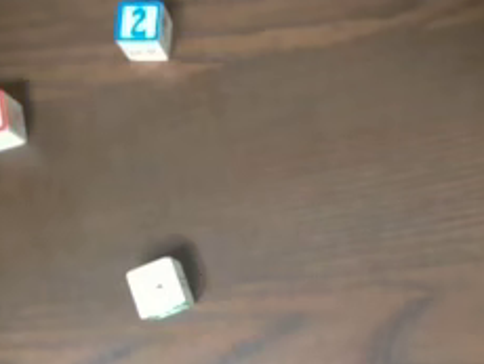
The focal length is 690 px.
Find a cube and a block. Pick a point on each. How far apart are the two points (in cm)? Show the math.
Cube: at (160, 291), depth ≈ 42.3 cm
Block: at (142, 13), depth ≈ 45.5 cm
Gap in the image plane ≈ 18.4 cm
Depth gap = 45.5 - 42.3 = 3.2 cm
Distance = √(gap in the image plane² + depth gap²) = √(18.4² + 3.2²) = 18.7 cm
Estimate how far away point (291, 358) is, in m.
0.439
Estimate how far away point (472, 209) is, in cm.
44.5
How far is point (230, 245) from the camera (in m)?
0.454
